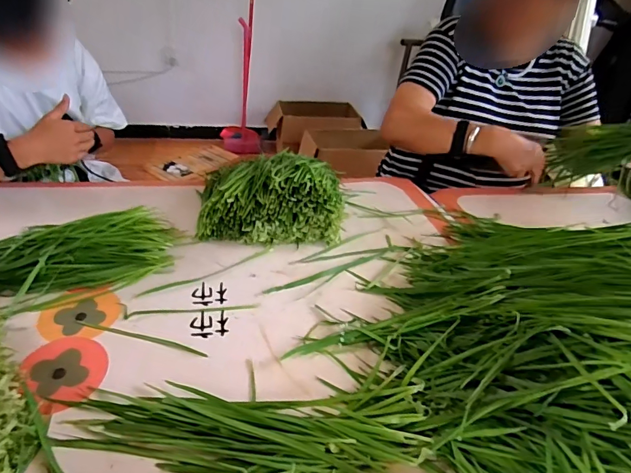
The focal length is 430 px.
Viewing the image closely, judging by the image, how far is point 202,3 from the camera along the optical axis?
2.381 metres

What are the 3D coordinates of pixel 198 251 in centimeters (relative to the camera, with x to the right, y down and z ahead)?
(-18.1, 2.4, 64.9)

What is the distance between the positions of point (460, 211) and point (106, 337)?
0.648 metres

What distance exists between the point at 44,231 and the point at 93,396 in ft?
0.856

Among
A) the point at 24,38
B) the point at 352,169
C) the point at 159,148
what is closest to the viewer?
the point at 24,38

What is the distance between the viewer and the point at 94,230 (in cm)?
56.7

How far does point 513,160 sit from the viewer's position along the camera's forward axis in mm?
884

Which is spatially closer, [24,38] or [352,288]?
[352,288]

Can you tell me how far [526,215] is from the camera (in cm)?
85.2

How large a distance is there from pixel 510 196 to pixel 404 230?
0.321m

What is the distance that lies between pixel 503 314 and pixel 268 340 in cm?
25.8

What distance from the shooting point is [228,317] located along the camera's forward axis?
0.540 meters

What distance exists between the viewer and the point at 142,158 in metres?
2.278

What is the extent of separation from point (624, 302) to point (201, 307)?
17.86 inches

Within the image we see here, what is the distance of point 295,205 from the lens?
672 mm

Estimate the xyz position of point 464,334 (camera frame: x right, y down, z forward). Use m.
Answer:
(0.160, 0.107, 0.483)

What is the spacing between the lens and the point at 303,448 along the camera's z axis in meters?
0.391

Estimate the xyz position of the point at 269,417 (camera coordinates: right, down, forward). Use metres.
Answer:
(-0.044, 0.173, 0.408)

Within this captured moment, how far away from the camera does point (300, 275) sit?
0.629 metres

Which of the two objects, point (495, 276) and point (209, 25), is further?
point (209, 25)

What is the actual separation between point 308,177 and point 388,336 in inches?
10.88

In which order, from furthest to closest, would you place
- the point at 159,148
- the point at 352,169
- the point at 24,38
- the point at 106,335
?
the point at 159,148
the point at 352,169
the point at 24,38
the point at 106,335
